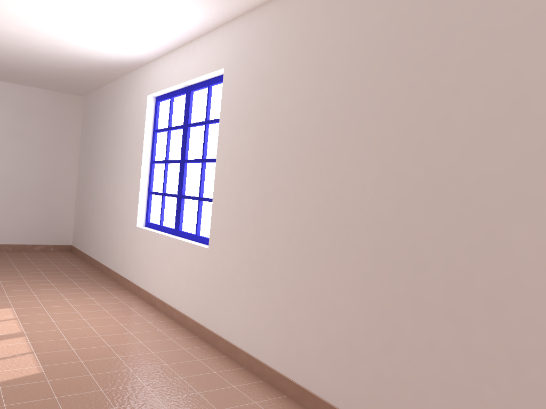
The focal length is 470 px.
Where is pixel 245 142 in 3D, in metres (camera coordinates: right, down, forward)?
(-0.20, -0.44, 3.39)

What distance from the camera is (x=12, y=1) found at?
368 centimetres

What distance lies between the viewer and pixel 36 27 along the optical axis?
4274mm

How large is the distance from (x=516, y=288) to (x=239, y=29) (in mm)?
2701

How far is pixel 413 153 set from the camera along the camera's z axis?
2163 mm

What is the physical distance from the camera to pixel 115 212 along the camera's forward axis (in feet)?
19.1

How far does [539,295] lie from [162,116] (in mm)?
4375

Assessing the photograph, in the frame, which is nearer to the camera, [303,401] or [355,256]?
[355,256]

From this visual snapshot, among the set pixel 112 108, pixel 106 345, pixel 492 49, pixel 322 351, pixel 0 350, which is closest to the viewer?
pixel 492 49

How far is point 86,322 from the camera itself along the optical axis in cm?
386

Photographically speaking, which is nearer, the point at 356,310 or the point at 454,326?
the point at 454,326

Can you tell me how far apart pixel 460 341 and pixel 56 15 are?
387 cm

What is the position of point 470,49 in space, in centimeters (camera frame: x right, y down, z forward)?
(82, -64, 196)

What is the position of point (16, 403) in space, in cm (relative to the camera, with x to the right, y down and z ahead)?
(-131, 101, 241)

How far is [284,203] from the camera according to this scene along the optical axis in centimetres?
295

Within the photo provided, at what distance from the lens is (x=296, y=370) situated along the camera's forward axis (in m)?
2.76

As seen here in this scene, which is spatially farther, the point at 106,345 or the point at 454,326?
the point at 106,345

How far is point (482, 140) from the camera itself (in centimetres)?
189

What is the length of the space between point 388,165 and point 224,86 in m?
1.85

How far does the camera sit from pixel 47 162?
24.1 feet

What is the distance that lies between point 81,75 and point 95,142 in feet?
3.61

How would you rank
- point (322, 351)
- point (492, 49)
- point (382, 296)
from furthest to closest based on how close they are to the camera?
1. point (322, 351)
2. point (382, 296)
3. point (492, 49)

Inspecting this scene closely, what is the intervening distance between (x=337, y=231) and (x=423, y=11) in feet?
3.77
